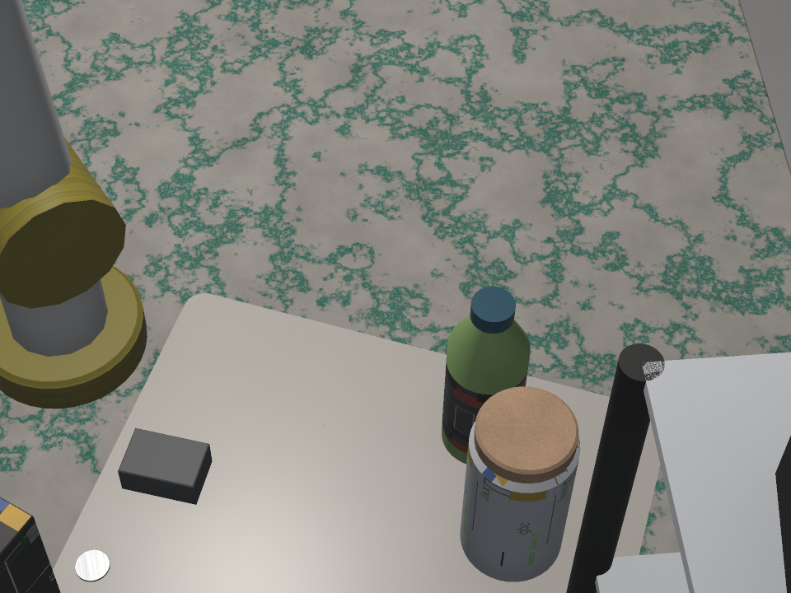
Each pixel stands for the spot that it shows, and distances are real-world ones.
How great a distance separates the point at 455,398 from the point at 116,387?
271 mm

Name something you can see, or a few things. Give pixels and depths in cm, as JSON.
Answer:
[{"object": "bottle", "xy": [481, 364], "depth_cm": 103.6}, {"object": "jar", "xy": [518, 483], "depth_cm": 96.9}]

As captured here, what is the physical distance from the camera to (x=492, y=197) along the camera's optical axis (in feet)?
4.251

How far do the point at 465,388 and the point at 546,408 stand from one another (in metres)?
0.088

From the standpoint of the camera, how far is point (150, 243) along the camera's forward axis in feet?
4.134

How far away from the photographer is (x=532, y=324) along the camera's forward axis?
1.214 m

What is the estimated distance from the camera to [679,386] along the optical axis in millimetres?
699

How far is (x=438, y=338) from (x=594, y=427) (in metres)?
0.144

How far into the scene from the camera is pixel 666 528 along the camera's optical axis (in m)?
1.104

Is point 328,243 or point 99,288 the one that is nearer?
point 99,288

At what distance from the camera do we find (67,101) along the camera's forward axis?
135.8 centimetres

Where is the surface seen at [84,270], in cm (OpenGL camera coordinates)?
(-21.8, 1.8, -106.5)

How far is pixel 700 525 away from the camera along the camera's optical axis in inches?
25.80

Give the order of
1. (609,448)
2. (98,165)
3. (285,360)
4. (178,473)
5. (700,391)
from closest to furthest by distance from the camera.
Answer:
(700,391), (609,448), (178,473), (285,360), (98,165)

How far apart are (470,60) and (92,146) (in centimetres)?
35.1

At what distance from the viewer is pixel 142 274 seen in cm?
124.0

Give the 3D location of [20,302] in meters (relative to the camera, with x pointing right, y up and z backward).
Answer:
(-0.259, -0.004, -1.050)

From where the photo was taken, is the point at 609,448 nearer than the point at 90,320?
Yes
